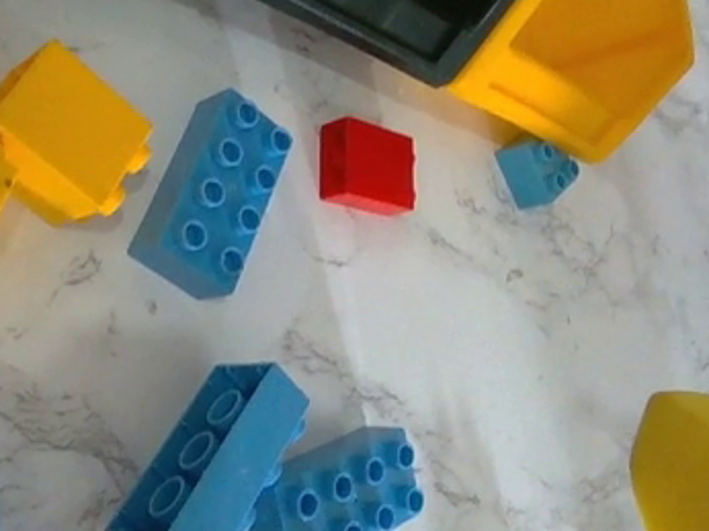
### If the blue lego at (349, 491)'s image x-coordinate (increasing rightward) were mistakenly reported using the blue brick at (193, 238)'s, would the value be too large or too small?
too small

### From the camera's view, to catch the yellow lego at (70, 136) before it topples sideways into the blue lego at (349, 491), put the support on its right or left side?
right

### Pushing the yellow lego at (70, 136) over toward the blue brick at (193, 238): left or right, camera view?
right

